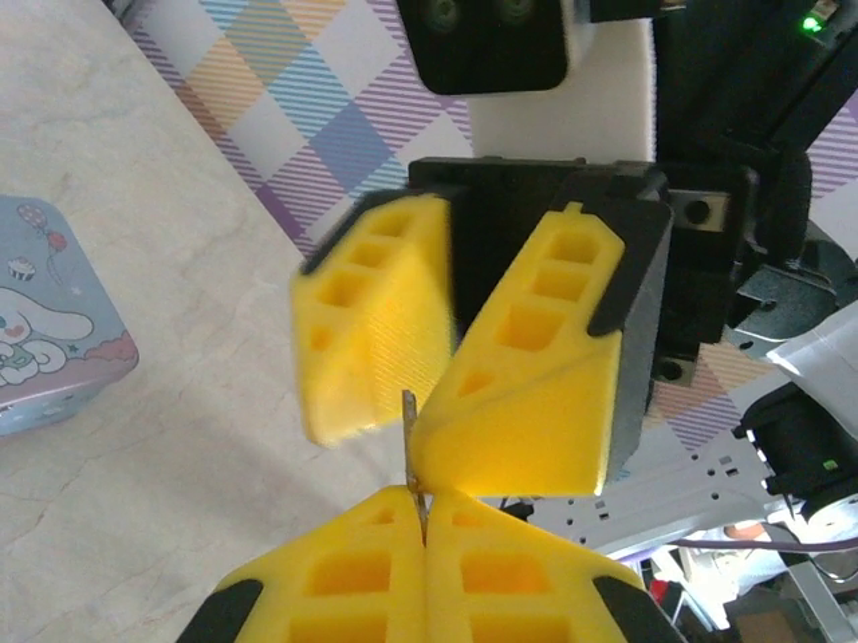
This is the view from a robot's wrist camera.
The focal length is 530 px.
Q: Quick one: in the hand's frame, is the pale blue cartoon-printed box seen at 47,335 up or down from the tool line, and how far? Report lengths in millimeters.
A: 63 millimeters down
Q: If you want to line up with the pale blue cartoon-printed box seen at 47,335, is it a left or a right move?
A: left
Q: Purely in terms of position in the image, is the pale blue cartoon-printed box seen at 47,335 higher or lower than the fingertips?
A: higher
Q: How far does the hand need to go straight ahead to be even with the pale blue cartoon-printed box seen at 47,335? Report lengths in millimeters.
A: 195 millimeters
